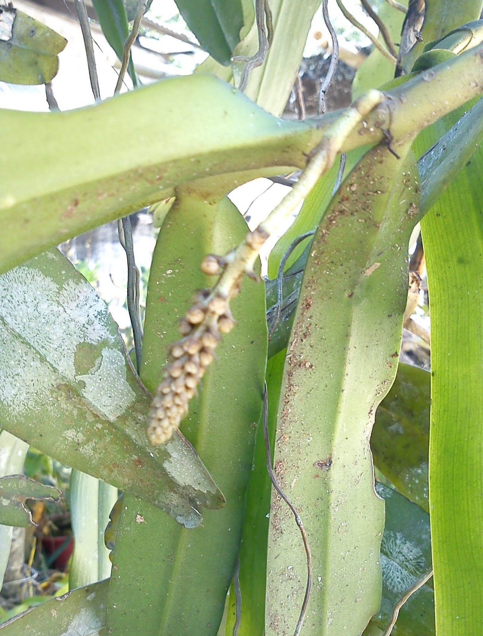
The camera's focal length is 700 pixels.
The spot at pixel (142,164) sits 20.1 cm from the camera.
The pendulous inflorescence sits 19.4 cm from the camera.
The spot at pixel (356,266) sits 27.5 cm from the camera.
